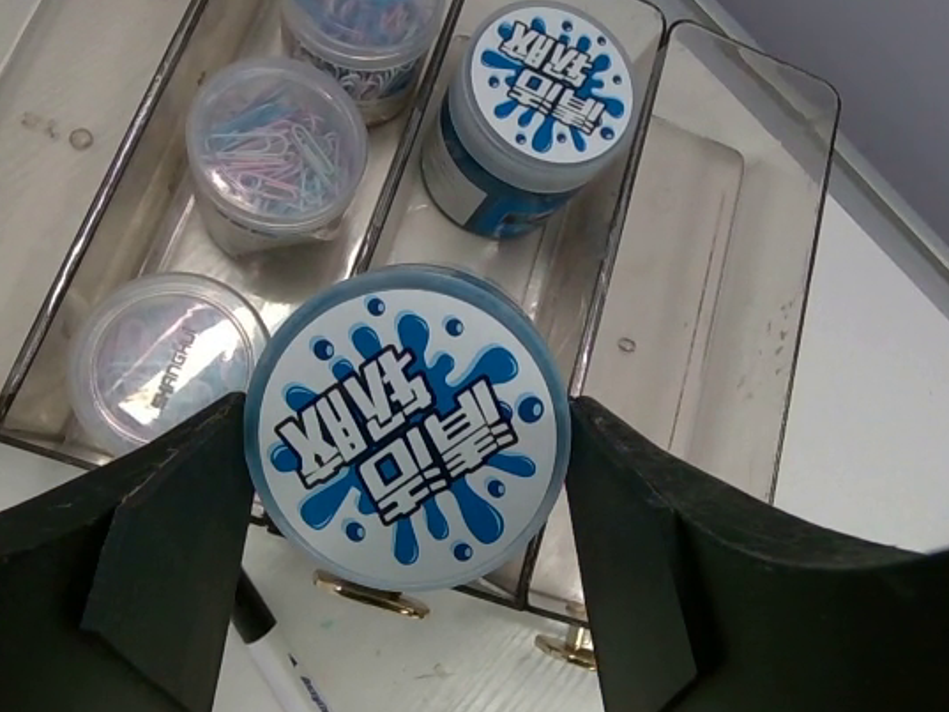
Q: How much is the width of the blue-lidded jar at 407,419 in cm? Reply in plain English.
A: Just about 5.8 cm.
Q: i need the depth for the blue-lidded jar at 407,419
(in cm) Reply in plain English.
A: That's 12.3 cm.
